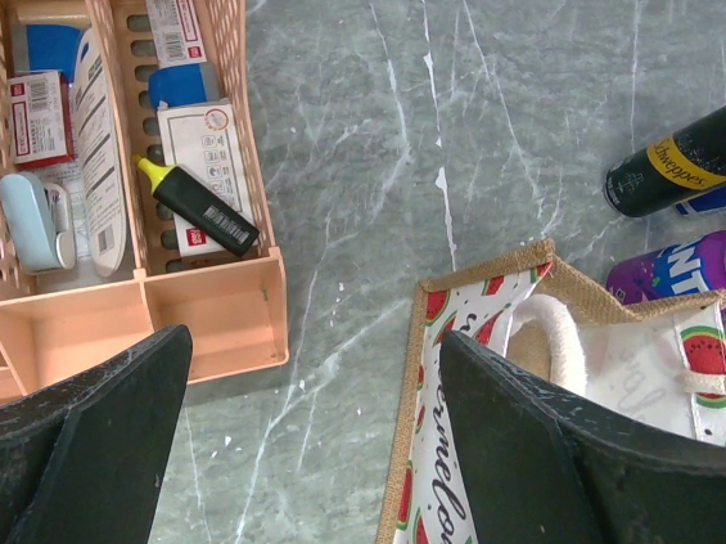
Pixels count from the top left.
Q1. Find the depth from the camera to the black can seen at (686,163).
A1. 39.1 centimeters, roughly.

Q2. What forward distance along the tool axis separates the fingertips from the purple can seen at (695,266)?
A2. 16.0 centimeters ahead.

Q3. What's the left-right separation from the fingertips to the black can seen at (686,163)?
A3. About 28.5 centimeters right, I think.

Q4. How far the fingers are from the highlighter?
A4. The highlighter is 22.7 centimeters away.

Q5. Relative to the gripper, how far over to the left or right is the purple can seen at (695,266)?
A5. Should be 27.0 centimeters right.

